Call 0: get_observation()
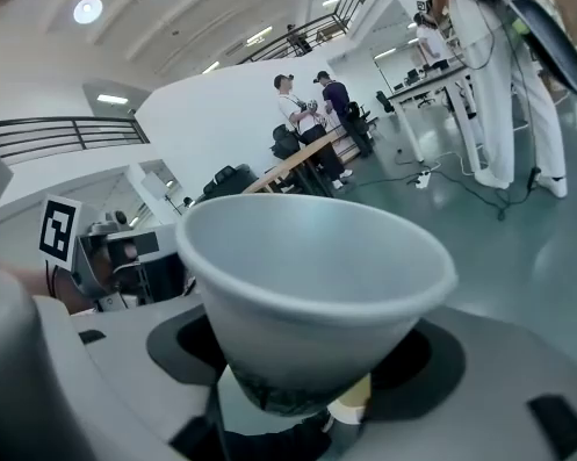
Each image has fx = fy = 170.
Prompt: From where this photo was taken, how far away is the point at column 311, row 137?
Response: 6 feet

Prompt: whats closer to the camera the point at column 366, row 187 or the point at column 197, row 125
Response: The point at column 366, row 187

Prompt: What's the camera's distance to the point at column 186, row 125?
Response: 9 feet

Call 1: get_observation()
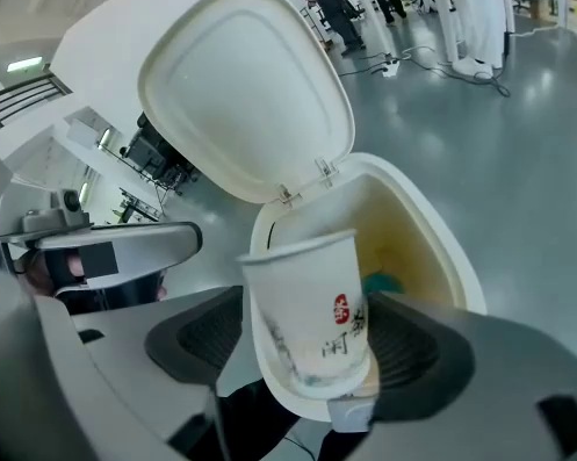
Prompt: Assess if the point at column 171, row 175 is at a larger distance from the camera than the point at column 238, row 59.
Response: Yes

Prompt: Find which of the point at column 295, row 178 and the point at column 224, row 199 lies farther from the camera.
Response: The point at column 224, row 199

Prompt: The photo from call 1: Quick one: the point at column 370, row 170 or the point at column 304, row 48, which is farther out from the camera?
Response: The point at column 370, row 170

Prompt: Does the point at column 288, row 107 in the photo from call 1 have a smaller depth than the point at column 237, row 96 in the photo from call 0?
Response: Yes

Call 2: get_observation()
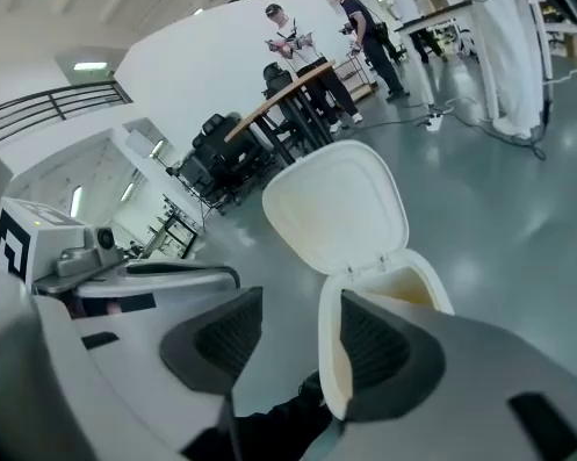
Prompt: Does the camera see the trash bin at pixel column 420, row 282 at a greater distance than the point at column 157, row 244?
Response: No

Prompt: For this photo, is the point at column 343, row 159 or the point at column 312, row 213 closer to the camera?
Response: The point at column 343, row 159

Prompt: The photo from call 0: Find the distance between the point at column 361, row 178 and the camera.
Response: 7 feet

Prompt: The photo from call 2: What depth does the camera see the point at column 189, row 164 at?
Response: 8 feet

